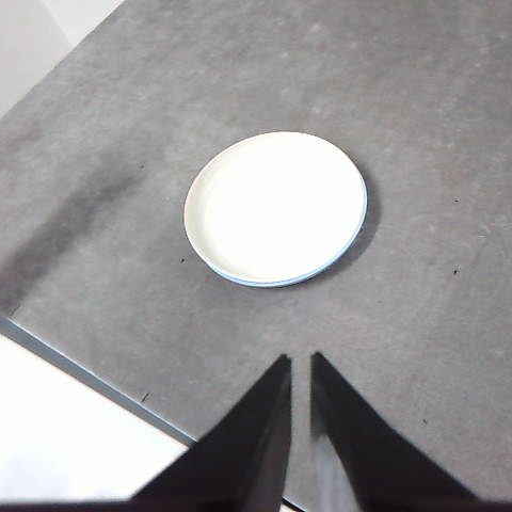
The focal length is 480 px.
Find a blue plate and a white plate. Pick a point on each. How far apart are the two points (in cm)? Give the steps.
Blue plate: pixel (348, 239), depth ≈ 49.9 cm
White plate: pixel (274, 205), depth ≈ 54.8 cm
Offset across the image ≈ 8.9 cm
Depth offset = 54.8 − 49.9 = 4.9 cm
Distance = √(offset across the image² + depth offset²) = √(8.9² + 4.9²) = 10.2 cm
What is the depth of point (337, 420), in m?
0.09
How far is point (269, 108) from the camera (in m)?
0.66
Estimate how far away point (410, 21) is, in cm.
69.3
